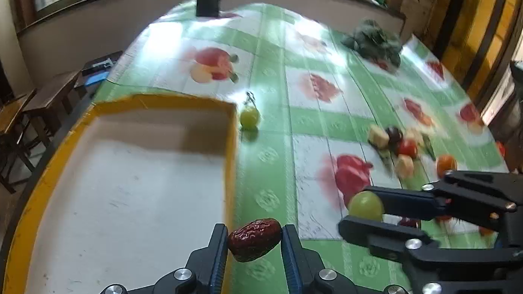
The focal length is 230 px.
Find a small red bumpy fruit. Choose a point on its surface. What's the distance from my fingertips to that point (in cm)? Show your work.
Where the fingertips would meet: pixel (252, 237), depth ≈ 13.1 cm
Small red bumpy fruit: pixel (248, 242), depth ≈ 11.0 cm
Forward = object depth - fingertip depth = 11.0 - 13.1 = -2.1 cm
Right of the fingertips ≈ -0.2 cm
Down from the fingertips ≈ -0.3 cm
Total distance = √(forward² + right² + down²) = √((-2.1)² + (-0.2)² + (-0.3)²) = 2.1 cm
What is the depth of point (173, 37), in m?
0.346
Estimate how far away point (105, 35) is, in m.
1.037
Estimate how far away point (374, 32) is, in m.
0.465
